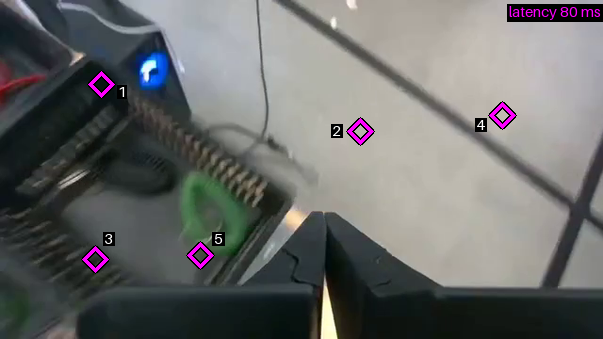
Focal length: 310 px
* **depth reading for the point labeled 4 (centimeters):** 59.5
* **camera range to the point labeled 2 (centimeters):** 51.7
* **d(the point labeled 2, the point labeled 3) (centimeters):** 41.7
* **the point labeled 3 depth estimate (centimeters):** 19.8
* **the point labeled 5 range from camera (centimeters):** 20.7
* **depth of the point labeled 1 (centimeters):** 19.0
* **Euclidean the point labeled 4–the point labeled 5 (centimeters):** 63.1
